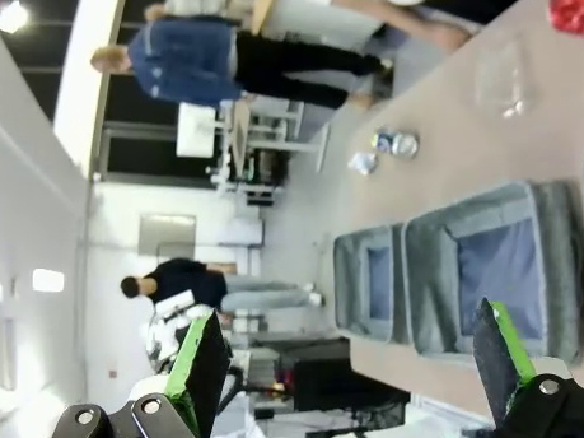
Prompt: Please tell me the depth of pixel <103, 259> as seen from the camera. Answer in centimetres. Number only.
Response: 542.1

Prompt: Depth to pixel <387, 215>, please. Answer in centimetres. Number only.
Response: 97.5

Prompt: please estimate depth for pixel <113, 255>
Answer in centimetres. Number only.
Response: 546.6

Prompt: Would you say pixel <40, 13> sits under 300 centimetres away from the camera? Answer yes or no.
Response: no

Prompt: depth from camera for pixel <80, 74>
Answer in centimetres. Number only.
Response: 515.7

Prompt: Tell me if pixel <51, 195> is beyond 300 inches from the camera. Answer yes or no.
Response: no

